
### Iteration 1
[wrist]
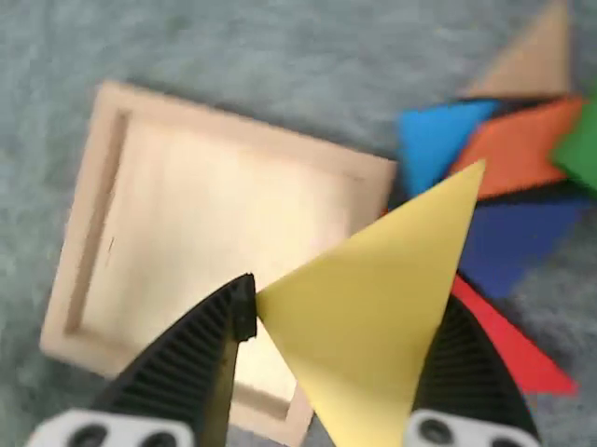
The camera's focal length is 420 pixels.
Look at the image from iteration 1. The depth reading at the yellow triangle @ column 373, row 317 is 12 cm.

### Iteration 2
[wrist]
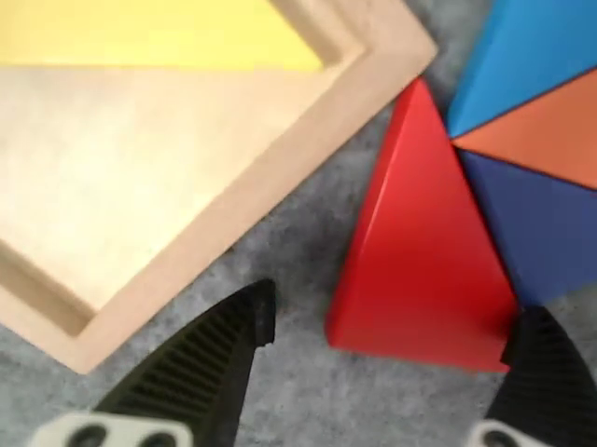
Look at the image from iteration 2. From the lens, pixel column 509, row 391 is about 8 cm away.

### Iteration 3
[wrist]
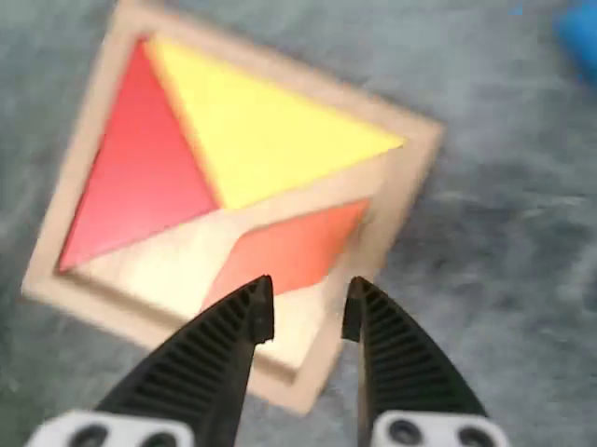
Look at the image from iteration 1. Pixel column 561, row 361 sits 16 cm from the camera.

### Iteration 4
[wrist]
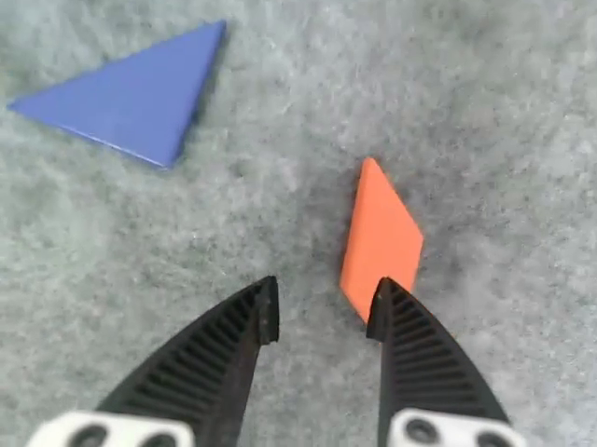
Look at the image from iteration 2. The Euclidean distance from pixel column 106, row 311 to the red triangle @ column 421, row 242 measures 8 cm.
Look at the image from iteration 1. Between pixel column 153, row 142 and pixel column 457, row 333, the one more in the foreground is pixel column 457, row 333.
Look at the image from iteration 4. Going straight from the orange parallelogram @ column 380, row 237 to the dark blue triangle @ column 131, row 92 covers 9 cm.
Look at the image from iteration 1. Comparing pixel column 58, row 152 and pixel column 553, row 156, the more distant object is pixel column 58, row 152.
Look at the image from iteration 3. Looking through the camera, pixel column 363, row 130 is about 15 cm away.
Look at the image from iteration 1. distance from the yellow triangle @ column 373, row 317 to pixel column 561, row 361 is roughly 10 cm
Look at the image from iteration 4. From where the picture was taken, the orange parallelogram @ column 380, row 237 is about 15 cm away.
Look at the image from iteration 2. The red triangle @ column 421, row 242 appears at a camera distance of 10 cm.
